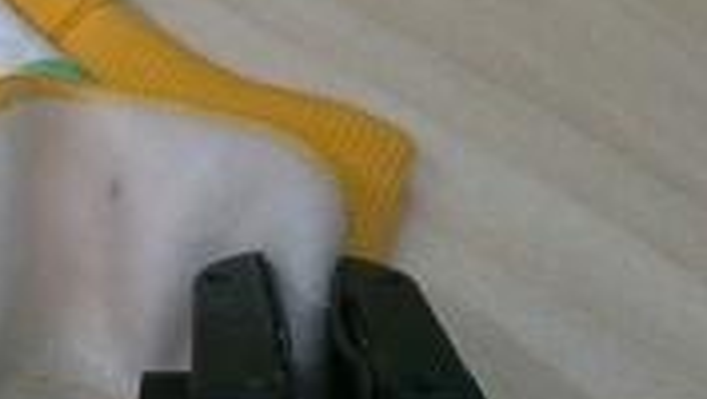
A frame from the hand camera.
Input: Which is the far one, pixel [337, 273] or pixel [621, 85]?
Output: Pixel [621, 85]
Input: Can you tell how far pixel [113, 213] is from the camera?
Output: 100 mm
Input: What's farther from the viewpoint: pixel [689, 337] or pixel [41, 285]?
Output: Pixel [689, 337]
